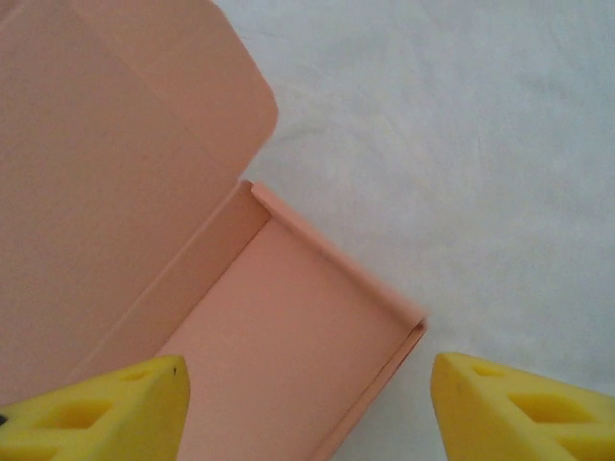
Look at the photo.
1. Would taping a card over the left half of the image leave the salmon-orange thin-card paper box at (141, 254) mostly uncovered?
No
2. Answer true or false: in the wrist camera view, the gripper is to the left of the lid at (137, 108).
False
